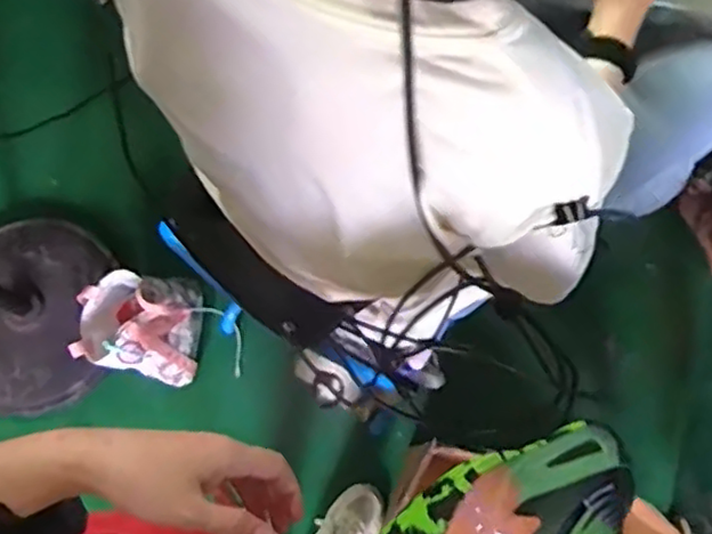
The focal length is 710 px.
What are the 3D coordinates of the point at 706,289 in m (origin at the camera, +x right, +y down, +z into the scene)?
(0.702, 0.045, 1.448)

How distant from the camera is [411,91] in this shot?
0.39m

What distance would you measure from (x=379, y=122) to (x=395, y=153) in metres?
0.02

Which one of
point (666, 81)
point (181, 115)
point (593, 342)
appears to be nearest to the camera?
point (181, 115)

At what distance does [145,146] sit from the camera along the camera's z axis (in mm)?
1457

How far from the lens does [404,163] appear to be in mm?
425

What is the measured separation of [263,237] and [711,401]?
3.617ft

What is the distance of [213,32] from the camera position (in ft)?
1.47

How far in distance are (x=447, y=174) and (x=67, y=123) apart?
4.177 feet

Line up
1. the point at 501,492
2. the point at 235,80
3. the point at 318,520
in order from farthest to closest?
the point at 318,520 → the point at 235,80 → the point at 501,492

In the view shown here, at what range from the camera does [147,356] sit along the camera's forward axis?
1.31 m

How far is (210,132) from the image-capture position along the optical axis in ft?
1.78

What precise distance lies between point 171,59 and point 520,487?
36.7 centimetres

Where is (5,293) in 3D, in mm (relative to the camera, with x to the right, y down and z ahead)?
(-718, 55, 1416)

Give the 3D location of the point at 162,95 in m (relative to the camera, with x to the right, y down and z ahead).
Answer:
(-0.150, -0.133, 0.543)

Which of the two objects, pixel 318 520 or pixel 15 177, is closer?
pixel 318 520

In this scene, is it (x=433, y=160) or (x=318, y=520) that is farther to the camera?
(x=318, y=520)

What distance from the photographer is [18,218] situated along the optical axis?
1.50 metres

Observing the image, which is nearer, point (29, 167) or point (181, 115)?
point (181, 115)

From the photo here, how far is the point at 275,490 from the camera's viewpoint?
0.46 meters

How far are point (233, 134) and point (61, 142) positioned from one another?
3.688ft

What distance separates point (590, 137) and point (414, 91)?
4.98 inches

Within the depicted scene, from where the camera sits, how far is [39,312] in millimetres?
1433
